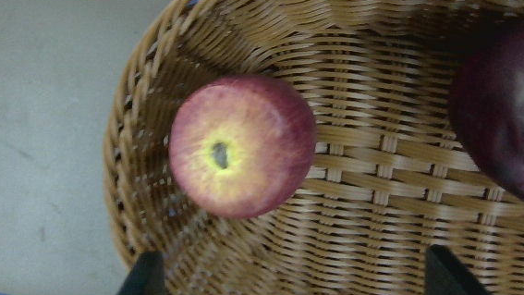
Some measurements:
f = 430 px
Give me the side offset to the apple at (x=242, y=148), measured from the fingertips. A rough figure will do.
Left by 2 cm
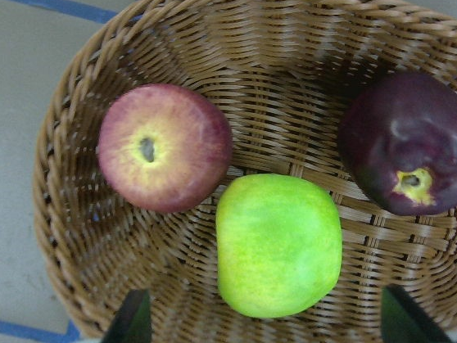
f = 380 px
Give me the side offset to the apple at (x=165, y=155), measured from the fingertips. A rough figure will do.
Left by 5 cm
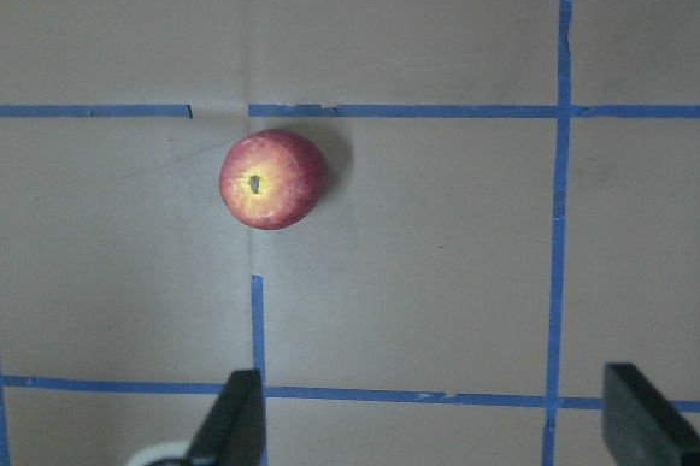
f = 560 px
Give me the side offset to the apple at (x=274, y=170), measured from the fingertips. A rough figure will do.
Left by 9 cm
